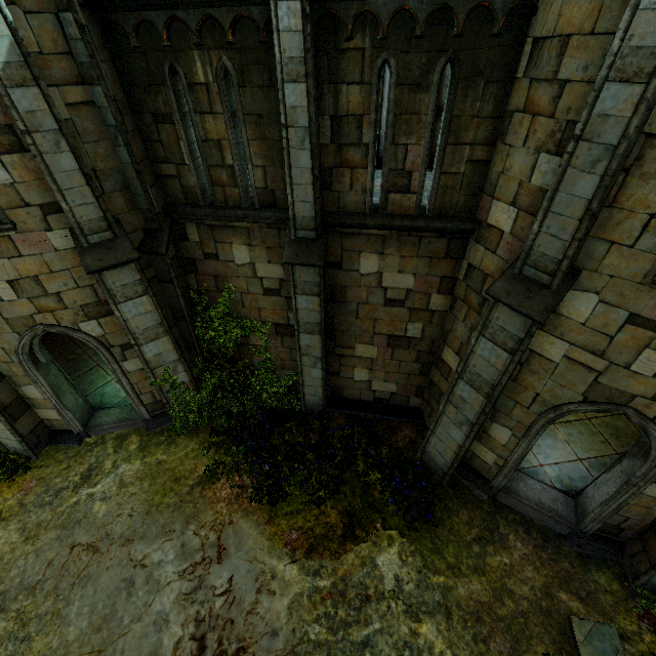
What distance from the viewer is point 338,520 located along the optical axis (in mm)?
7840

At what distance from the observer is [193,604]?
6742 mm

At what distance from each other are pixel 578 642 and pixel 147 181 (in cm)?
1232

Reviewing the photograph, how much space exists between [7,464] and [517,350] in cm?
1297

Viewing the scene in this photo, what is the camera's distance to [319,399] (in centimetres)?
974

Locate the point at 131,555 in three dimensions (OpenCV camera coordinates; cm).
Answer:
(-444, 513, 742)

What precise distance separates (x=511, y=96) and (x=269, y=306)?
6436 mm

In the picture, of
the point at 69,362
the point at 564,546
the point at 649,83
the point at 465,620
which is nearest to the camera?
the point at 649,83

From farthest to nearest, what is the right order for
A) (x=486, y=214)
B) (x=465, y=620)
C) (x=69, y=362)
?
1. (x=69, y=362)
2. (x=465, y=620)
3. (x=486, y=214)

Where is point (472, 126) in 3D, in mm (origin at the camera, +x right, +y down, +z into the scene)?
(2420, -3385, 5512)

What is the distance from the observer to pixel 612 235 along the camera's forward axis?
4.53m

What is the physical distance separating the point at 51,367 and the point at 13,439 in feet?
7.44

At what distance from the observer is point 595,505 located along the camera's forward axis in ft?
22.9

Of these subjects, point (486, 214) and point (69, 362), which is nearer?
point (486, 214)

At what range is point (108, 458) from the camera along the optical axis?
931 centimetres

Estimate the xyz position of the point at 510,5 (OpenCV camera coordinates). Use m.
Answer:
(2.50, -4.41, 4.48)

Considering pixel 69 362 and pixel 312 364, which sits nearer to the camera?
pixel 312 364

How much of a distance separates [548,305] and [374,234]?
3.52m

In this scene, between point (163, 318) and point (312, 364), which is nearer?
point (163, 318)

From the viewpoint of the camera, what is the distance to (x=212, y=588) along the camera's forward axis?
692 centimetres

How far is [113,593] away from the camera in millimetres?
6902

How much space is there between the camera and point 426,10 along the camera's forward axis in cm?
466

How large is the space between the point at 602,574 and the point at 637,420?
164 inches
